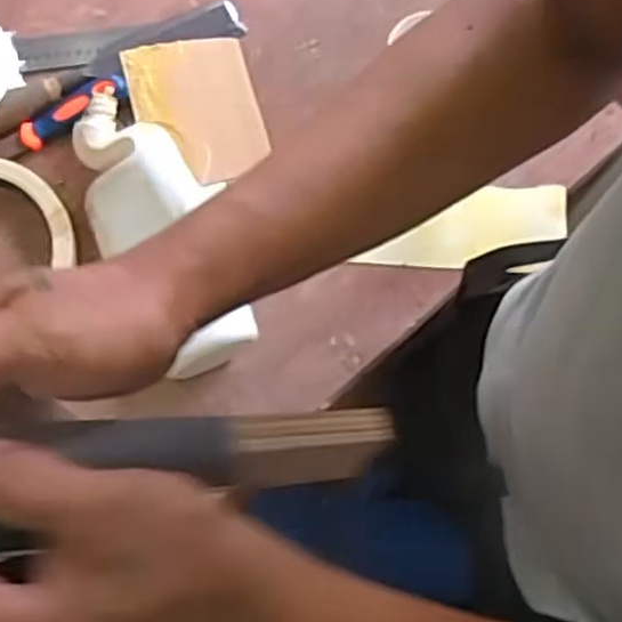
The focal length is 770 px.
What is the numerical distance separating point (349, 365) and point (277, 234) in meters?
0.336

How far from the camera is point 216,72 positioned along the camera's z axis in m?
0.693

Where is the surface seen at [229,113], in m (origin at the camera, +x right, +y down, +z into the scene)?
(-0.073, -0.177, 0.682)

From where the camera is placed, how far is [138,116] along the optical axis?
0.696m

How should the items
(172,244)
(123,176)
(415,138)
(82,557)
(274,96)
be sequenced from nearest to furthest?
(82,557) < (172,244) < (415,138) < (123,176) < (274,96)

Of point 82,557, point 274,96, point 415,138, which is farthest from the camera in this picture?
point 274,96

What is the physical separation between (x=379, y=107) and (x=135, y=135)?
33.8 cm

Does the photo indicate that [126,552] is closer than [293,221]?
Yes

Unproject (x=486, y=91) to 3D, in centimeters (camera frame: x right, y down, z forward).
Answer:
(7.4, -9.5, 34.3)

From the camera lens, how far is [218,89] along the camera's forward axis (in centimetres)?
68.6

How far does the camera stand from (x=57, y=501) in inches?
9.96

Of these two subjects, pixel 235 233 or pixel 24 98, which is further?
pixel 24 98

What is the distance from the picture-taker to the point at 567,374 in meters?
0.386

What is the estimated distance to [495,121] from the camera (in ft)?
1.169

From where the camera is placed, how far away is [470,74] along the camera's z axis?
0.335 m

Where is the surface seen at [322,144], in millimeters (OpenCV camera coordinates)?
(4, -73, 338)

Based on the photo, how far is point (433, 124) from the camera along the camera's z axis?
340 millimetres

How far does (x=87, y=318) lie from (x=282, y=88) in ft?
1.622

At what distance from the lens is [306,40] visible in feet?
2.391

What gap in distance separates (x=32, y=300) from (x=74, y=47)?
0.529m

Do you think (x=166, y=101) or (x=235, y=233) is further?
(x=166, y=101)

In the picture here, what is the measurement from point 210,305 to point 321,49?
484mm

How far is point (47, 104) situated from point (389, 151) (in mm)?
457
